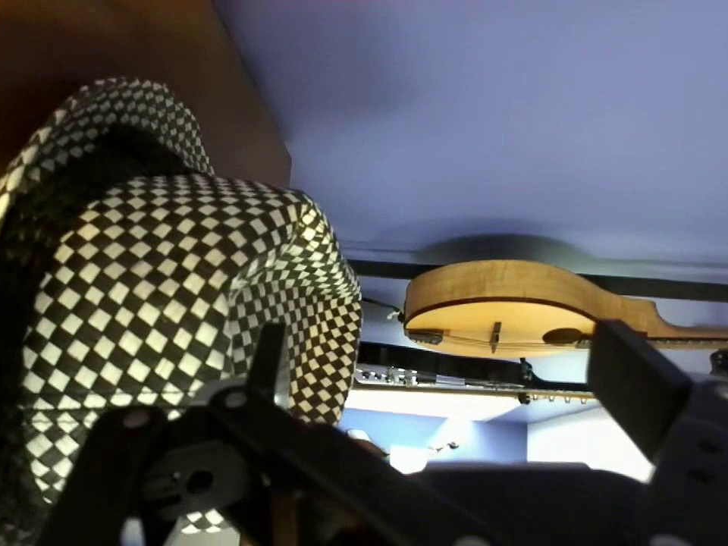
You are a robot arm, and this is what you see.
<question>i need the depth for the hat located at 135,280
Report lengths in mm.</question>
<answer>Roughly 186 mm</answer>
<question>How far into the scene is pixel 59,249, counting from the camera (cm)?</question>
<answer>Roughly 19.2 cm</answer>
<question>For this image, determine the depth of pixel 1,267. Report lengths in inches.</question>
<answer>Roughly 7.0 in</answer>
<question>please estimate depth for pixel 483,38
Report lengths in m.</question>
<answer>Roughly 0.413 m</answer>
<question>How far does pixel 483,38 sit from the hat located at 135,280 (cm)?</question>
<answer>Roughly 33.1 cm</answer>
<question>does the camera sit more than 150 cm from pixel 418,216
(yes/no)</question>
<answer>No</answer>
